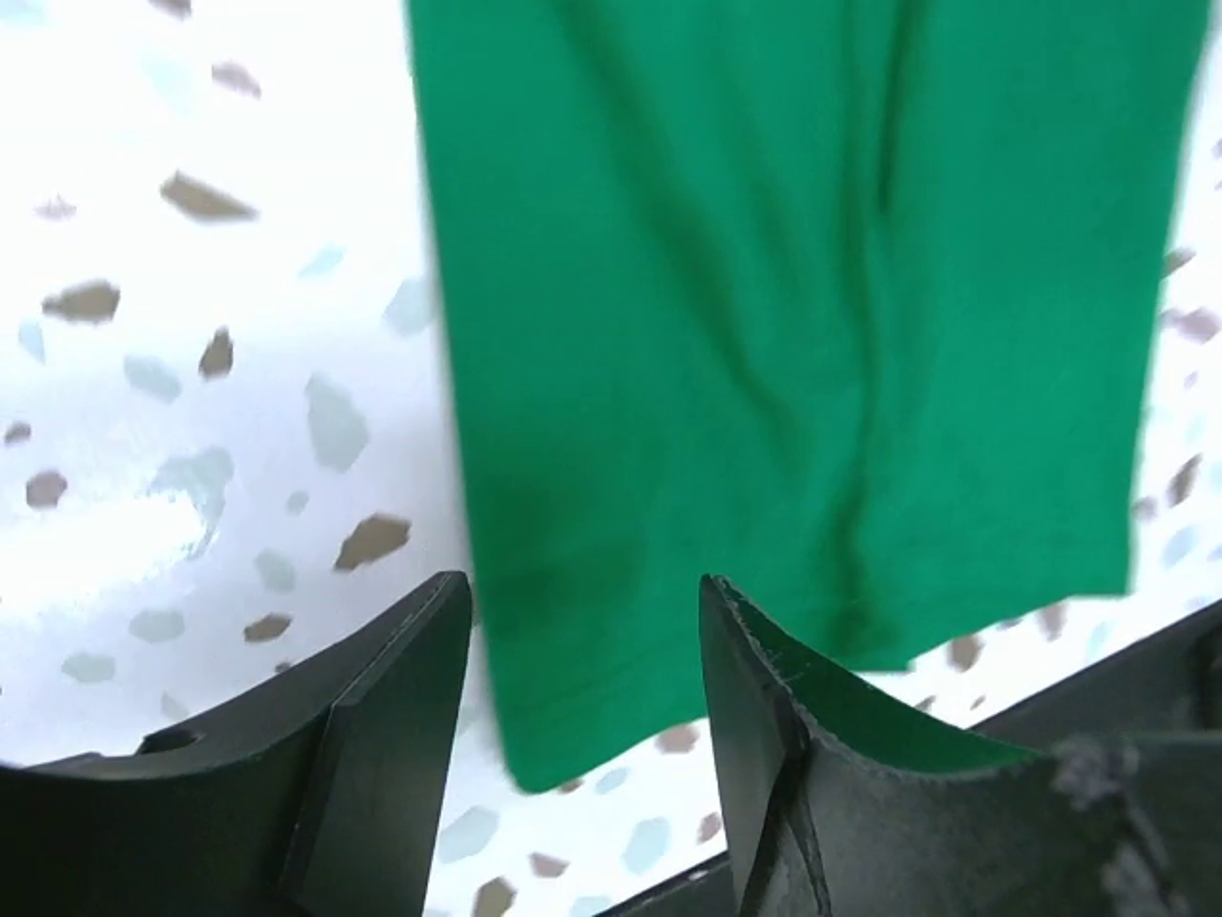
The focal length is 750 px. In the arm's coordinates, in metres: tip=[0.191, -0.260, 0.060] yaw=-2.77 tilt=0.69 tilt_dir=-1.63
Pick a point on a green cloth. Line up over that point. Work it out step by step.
Green cloth: at (799, 272)
Spot straight below the gripper: (530, 522)
Gap right in the picture ≈ 0.073 m
Gap up in the picture ≈ 0.063 m
Picture right, in the arm's axes = (cos(yaw), sin(yaw)) = (cos(-2.77), sin(-2.77)) = (-0.932, -0.363)
Picture up, in the arm's axes = (-sin(yaw), cos(yaw)) = (0.363, -0.932)
Move = gap right * picture right + gap up * picture up = 0.073 * (-0.932, -0.363) + 0.063 * (0.363, -0.932) = (-0.045, -0.085) m
New position = tip + move = (0.191, -0.260) + (-0.045, -0.085) = (0.146, -0.345) m
Distance to move = sqrt((-0.045)^2 + (-0.085)^2) = 0.096 m
Lined up to begin with (within 0.02 m)? 0.096 >= 0.02, so no
